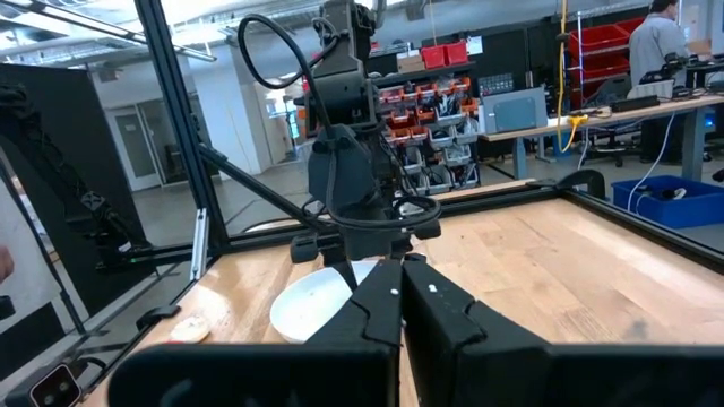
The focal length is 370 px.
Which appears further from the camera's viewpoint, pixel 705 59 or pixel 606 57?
pixel 606 57

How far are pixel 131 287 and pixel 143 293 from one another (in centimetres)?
16.1

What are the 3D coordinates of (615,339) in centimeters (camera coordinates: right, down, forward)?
(23.3, 12.5, 33.5)

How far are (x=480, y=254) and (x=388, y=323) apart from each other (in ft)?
1.69

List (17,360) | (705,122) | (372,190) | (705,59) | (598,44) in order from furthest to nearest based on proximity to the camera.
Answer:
(598,44) > (705,59) > (705,122) > (17,360) > (372,190)

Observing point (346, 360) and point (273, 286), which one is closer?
point (346, 360)

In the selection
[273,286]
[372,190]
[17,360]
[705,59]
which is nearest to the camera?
[372,190]

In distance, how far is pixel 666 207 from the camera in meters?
2.08

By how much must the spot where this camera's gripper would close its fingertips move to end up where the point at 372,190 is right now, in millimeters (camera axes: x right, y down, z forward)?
(-2, -32, 242)

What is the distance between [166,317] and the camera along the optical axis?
0.52 meters

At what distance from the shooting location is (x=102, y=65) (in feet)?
14.20

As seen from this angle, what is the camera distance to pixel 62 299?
2.19 meters

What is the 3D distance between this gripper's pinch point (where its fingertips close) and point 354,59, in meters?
0.35

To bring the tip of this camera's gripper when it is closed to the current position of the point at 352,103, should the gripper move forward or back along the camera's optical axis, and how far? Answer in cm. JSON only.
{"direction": "forward", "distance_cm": 27.8}

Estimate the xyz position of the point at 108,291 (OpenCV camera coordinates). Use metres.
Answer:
(-1.731, 0.586, 2.455)

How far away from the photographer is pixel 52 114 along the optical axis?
223.7 centimetres

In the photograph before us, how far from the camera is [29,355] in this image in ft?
6.44

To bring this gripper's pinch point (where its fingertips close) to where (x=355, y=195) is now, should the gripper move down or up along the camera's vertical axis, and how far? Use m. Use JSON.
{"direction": "up", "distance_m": 0.028}

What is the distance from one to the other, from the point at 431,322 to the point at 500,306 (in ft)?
1.26

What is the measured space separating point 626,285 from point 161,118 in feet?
16.79

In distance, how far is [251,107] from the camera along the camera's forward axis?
4.75 meters

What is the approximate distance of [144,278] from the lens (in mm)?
2862

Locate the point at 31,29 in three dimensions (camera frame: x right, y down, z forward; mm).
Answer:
(-3420, -1797, 3736)

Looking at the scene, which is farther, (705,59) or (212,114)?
(212,114)

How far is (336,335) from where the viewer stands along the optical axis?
0.06 meters

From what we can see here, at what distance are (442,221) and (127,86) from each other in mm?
4999

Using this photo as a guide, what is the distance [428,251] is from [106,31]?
15.449 feet
